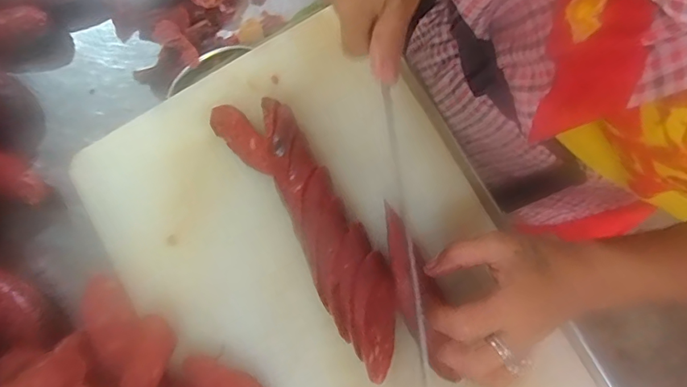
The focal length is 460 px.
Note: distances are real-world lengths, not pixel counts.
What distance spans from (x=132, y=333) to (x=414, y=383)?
0.233 meters

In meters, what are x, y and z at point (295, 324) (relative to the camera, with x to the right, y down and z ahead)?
(-0.040, 0.108, 0.380)

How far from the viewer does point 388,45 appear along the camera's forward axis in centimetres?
28.6

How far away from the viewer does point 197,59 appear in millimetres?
420

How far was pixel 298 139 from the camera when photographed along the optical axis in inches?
14.40

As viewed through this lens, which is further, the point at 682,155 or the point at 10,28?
the point at 10,28

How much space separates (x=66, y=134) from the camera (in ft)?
1.445

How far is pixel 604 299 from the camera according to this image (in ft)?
1.034

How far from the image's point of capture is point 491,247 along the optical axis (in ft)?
1.050

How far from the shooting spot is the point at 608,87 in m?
0.204

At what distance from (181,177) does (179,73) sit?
0.333ft

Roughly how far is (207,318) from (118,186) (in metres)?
0.139

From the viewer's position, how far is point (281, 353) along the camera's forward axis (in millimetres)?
377

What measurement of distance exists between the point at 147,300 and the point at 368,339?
0.188m

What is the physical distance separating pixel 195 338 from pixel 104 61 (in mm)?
277

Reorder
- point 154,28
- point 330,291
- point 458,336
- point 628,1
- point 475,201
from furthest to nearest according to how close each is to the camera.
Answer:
1. point 154,28
2. point 475,201
3. point 330,291
4. point 458,336
5. point 628,1

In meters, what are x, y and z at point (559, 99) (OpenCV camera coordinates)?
(0.111, -0.048, 0.232)

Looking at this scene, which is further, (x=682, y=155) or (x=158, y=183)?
(x=158, y=183)

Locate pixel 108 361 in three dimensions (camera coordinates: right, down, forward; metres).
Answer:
(-0.191, 0.136, 0.377)

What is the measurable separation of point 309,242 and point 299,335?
88 mm

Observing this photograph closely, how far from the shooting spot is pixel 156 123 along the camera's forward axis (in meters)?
0.409

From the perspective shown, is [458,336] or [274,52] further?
[274,52]

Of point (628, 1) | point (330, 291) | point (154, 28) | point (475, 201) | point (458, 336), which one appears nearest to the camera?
point (628, 1)
